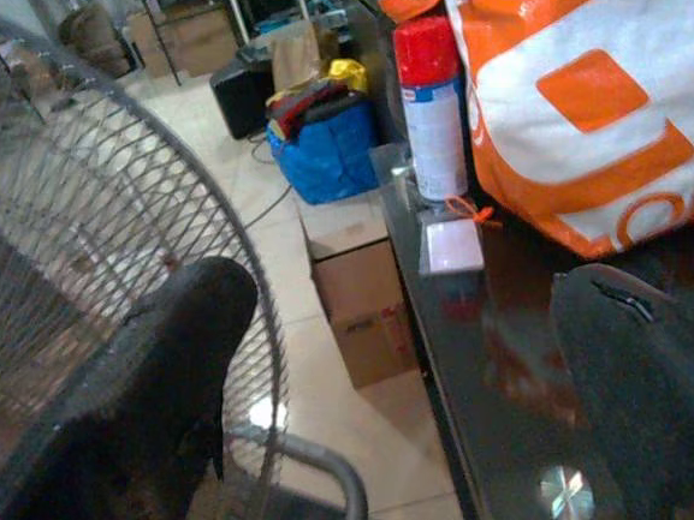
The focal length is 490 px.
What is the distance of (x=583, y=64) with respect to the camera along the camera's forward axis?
313mm

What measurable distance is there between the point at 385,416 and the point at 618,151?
735mm

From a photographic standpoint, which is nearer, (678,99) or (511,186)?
(678,99)

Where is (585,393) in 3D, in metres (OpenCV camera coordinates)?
(0.043, 0.024, 0.087)

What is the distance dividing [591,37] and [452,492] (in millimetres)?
758

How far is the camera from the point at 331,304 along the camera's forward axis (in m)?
0.902

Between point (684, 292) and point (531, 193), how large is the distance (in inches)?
5.52

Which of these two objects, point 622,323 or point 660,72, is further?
point 660,72

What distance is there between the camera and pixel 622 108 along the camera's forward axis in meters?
0.320

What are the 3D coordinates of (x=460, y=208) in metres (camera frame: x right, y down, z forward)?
(0.119, -0.055, 0.507)

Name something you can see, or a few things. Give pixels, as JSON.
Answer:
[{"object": "black table", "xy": [502, 360]}, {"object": "fan", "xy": [82, 239]}]

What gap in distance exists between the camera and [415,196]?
56.3 centimetres

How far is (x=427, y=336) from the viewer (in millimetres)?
430

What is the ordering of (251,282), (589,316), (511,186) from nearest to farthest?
(589,316) < (251,282) < (511,186)

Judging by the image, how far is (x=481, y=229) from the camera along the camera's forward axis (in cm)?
49.1

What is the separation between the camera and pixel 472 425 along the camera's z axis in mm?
353

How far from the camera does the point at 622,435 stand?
0.075 m
